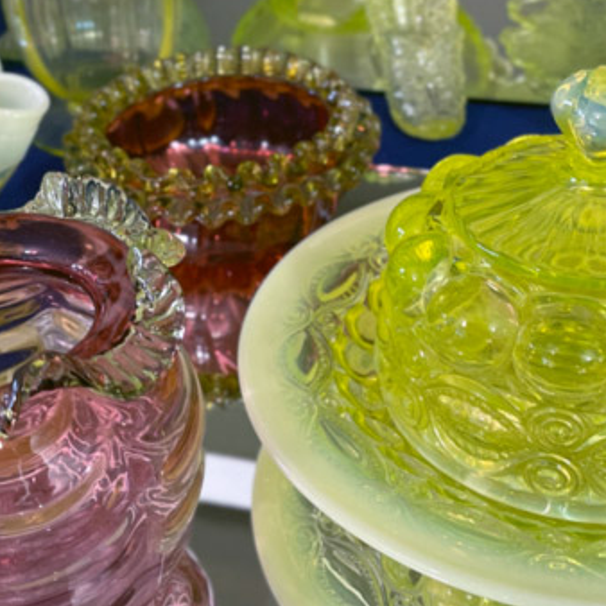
Question: How wide is the pink cranberry glass vase at pixel 226,173, for grasping purposes?
Answer: 110 mm.

Question: How far does the camera sit from the pink cranberry glass vase at pixel 226,173?
Answer: 651 mm.

